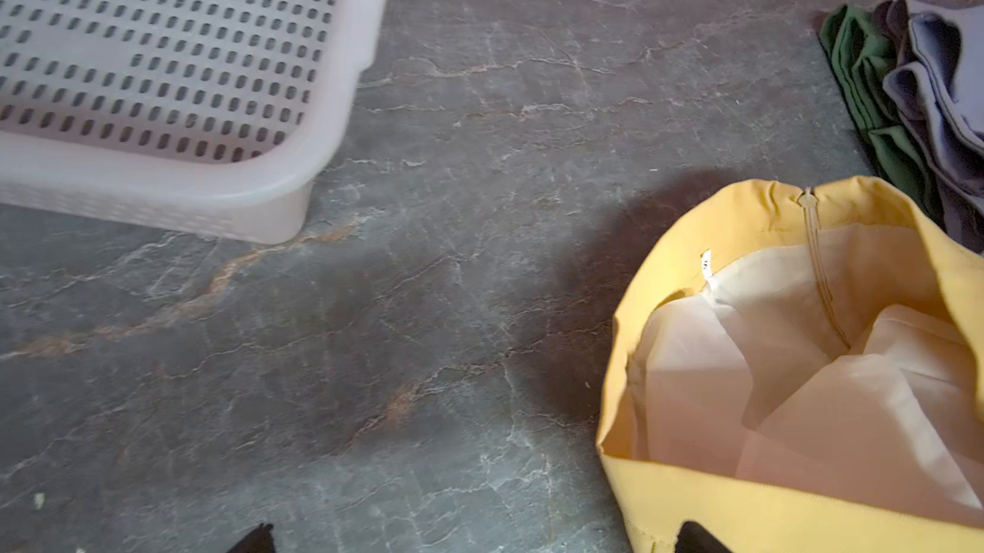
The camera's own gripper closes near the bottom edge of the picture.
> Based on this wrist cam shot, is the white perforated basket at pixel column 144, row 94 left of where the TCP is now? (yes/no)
Yes.
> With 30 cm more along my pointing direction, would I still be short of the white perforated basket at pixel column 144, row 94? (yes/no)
No.
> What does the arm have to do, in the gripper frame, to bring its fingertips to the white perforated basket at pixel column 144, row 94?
Left by 18.8 cm; up by 9.2 cm; forward by 19.5 cm.
